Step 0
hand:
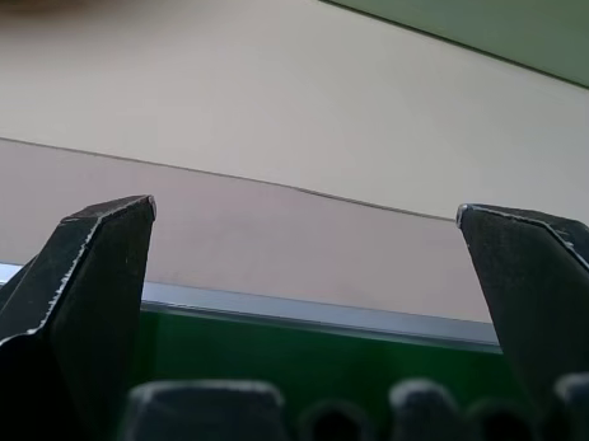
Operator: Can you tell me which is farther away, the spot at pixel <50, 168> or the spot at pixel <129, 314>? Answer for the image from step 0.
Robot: spot at pixel <50, 168>
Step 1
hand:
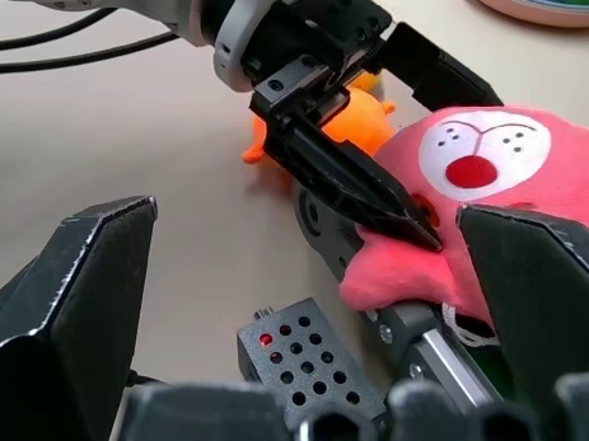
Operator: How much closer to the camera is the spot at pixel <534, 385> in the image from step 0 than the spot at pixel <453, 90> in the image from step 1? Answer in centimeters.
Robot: 16.2
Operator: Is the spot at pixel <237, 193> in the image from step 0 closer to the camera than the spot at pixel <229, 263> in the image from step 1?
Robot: yes
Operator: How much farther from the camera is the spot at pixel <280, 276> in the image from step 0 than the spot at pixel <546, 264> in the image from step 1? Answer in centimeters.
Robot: 9.8
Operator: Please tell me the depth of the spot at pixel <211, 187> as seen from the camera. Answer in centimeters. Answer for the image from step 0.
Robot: 19.6
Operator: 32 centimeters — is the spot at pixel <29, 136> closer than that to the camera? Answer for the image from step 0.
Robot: yes
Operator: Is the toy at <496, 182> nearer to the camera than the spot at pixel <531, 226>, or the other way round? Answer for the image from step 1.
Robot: spot at pixel <531, 226>
